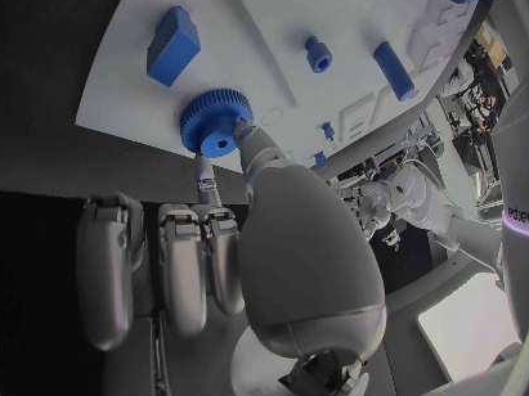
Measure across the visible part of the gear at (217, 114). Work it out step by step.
Physical size: about 4.9 cm
Edge pixels: (195, 152), (232, 90)
Size in the image = sqrt((232 - 195)^2 + (152 - 90)^2) = 72 px
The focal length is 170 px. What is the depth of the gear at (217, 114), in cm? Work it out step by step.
Depth = focal length * physical size / size in the image = 170 * 4.9 / 72 = 11.6 cm
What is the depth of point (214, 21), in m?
0.071
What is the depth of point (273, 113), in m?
0.160
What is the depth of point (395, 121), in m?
0.326
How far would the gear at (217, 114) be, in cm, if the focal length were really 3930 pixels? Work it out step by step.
Depth = focal length * physical size / size in the image = 3930 * 4.9 / 72 = 267.5 cm
